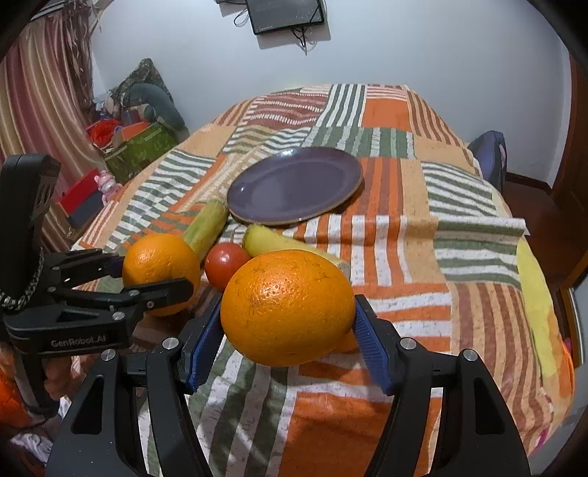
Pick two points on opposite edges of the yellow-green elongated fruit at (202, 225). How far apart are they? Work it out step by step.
True span ≈ 3.6 cm
Edges: (193, 219), (218, 236)
Span in the image = √((218 − 193)² + (236 − 219)²) = 30 px
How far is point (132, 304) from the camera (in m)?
0.109
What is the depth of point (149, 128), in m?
1.234
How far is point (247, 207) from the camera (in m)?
0.295
